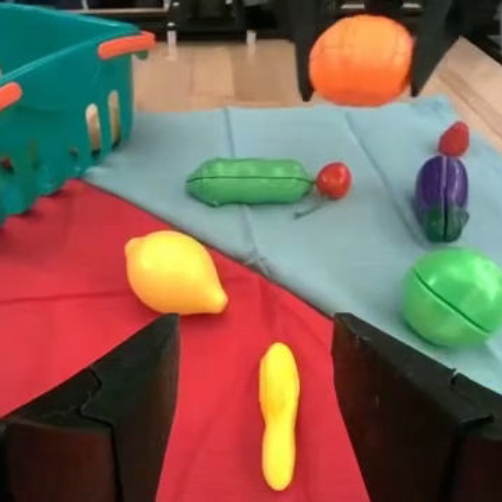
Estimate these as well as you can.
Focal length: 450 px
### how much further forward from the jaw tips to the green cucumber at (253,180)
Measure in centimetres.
21.0

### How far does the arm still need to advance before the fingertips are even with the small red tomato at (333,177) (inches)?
8.7

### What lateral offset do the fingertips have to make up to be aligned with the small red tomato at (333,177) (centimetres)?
7.1 to the right

